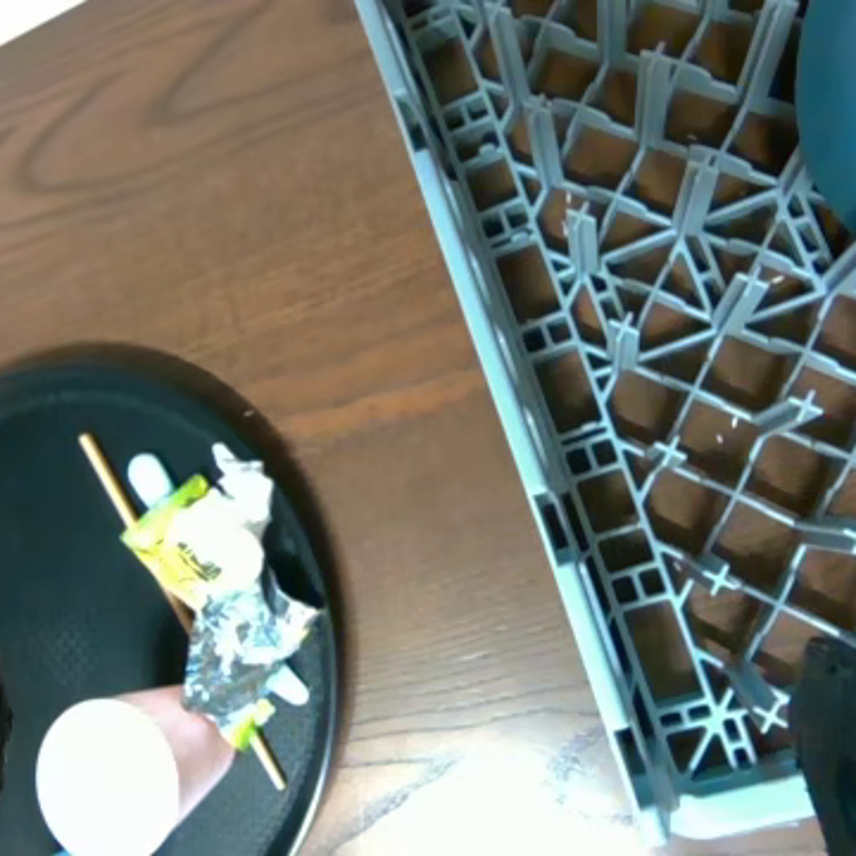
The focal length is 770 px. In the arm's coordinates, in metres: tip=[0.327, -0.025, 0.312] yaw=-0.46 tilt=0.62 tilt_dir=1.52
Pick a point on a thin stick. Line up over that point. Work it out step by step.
Thin stick: at (86, 438)
Going straight down, the gripper lands at: (552, 585)
Error right in the image ≈ -0.289 m
Error up in the image ≈ 0.076 m
Image right, in the arm's axes = (cos(yaw), sin(yaw)) = (cos(-0.46), sin(-0.46)) = (0.896, -0.444)
Image up, in the arm's axes = (-sin(yaw), cos(yaw)) = (0.444, 0.896)
Move = error right · image right + error up · image up = -0.289 · (0.896, -0.444) + 0.076 · (0.444, 0.896) = (-0.225, 0.196) m
New position = tip + move = (0.327, -0.025) + (-0.225, 0.196) = (0.102, 0.171) m
Length of the move = √((-0.225)² + 0.196²) = 0.298 m
Lined up before moving (within 0.02 m)? 0.298 ≥ 0.02, so no
